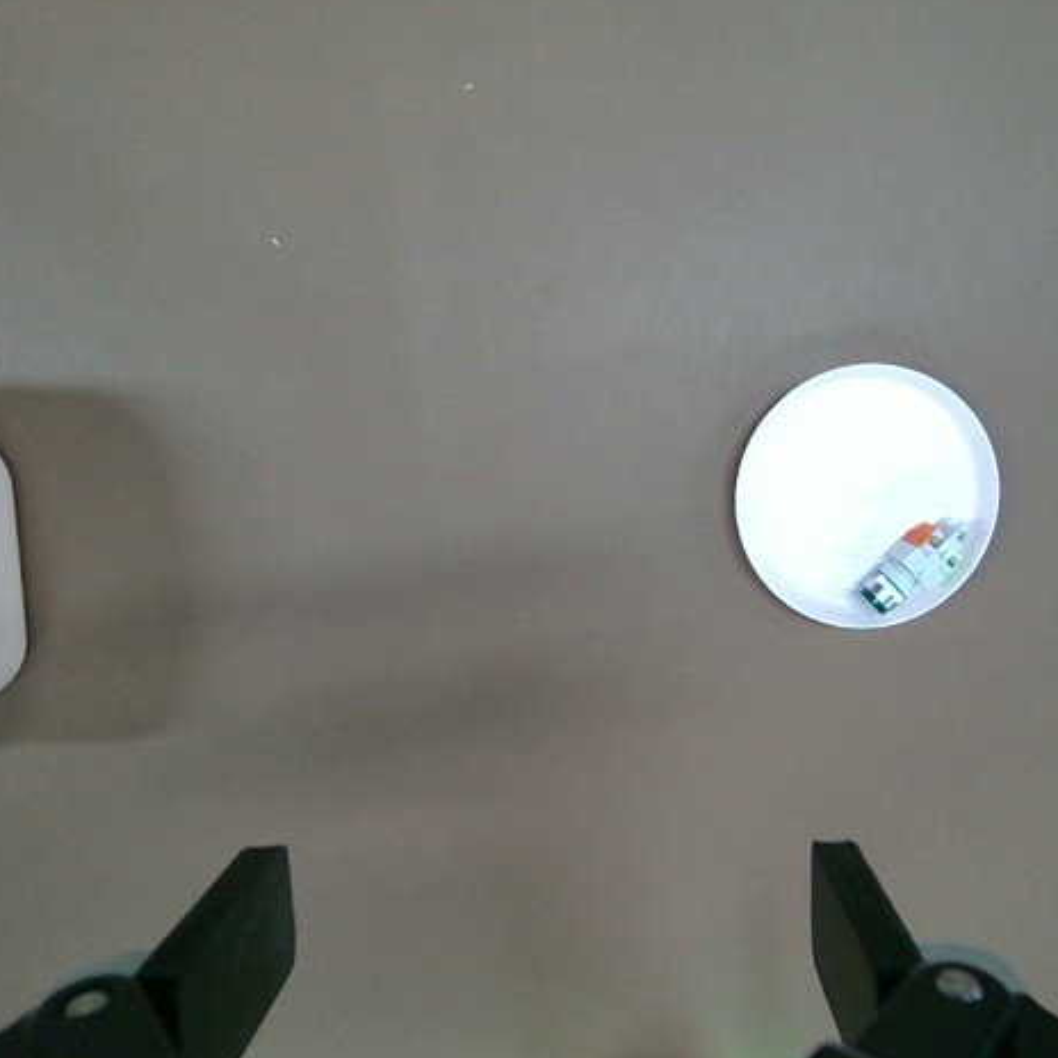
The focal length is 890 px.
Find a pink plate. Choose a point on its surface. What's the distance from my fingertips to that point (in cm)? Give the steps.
Where the fingertips would meet: at (551, 860), depth ≈ 16.4 cm
Pink plate: at (833, 482), depth ≈ 62.5 cm
Ahead = object depth − fingertip depth = 62.5 − 16.4 = 46.1 cm
Right of the fingertips ≈ 16.9 cm
Down from the fingertips ≈ -10.0 cm
Straight-line distance = √(ahead² + right² + down²) = √(46.1² + 16.9² + (-10.0)²) = 50.1 cm
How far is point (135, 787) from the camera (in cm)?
65.4
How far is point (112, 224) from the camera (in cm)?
59.7
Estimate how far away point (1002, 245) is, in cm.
60.8
